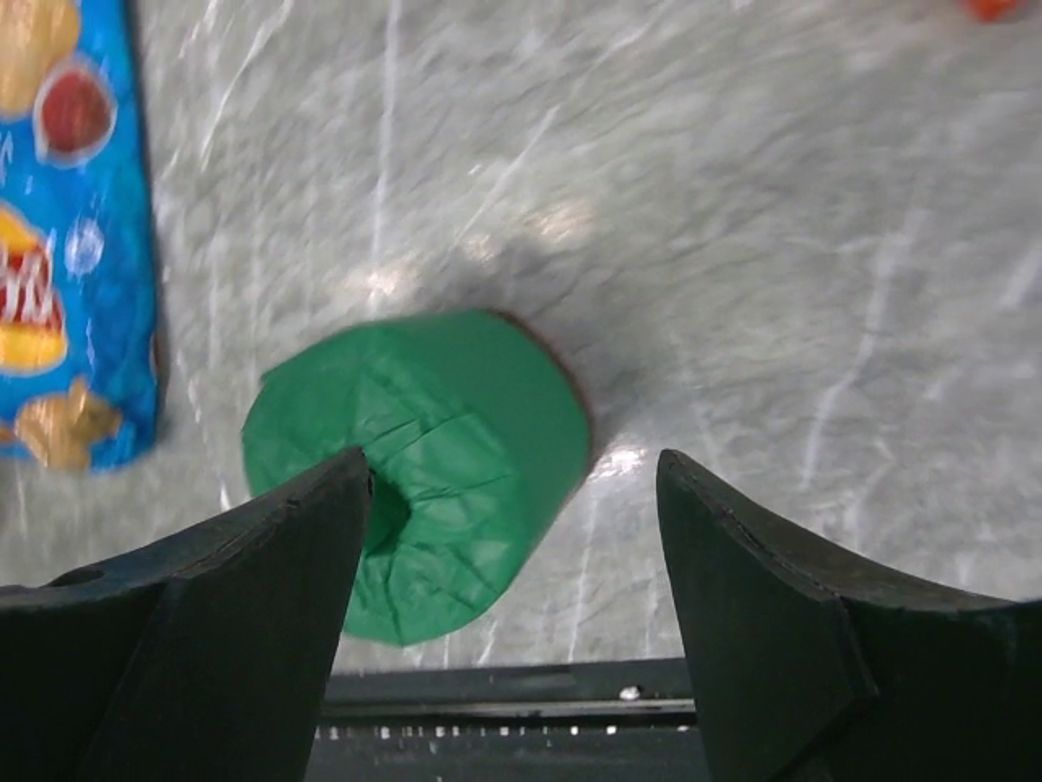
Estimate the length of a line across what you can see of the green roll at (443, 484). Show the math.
True size ≈ 9.9 cm
Edges: (342, 333), (509, 582)
Size in the image = √((509 - 342)² + (582 - 333)²) = 300 px
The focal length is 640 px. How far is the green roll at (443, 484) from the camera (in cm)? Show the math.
Distance = focal length · true size / size in the image = 640 · 9.9 / 300 = 21.1 cm
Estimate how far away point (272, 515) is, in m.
0.10
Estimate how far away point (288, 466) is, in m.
0.22
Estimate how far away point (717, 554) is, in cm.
10.0
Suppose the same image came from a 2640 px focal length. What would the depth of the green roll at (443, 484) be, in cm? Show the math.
Distance = focal length · true size / size in the image = 2640 · 9.9 / 300 = 87.1 cm
